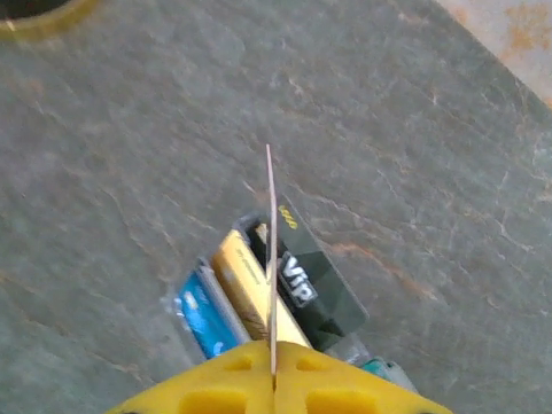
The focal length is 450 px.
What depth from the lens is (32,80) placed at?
41.2 centimetres

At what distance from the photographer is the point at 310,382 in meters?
0.074

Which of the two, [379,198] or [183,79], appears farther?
[183,79]

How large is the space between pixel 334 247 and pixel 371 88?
17.5cm

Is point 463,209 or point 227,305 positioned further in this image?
point 463,209

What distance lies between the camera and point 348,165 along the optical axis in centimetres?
40.2

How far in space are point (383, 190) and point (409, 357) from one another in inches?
5.48

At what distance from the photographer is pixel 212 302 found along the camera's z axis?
0.269 metres

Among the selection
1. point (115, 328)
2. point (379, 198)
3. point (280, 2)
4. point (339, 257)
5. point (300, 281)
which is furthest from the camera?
point (280, 2)

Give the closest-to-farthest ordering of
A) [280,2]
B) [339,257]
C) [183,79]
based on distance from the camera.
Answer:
[339,257] → [183,79] → [280,2]

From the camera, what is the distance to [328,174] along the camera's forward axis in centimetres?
39.6

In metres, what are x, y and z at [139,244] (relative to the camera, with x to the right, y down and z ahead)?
(-0.108, 0.030, 0.354)

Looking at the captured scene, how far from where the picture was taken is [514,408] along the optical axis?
0.326 metres

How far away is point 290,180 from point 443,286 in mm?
152

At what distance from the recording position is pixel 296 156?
402 millimetres

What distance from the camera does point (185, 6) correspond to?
0.471m

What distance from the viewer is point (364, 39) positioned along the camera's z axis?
472 mm

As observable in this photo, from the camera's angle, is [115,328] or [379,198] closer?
[115,328]

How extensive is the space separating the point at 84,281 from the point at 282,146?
7.81 inches

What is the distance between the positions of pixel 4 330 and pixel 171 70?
264 mm

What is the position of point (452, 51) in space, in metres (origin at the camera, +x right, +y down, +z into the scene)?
(0.190, -0.168, 0.476)

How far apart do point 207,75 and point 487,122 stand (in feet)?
0.916

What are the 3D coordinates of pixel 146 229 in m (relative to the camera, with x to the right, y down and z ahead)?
(-0.104, 0.018, 0.360)
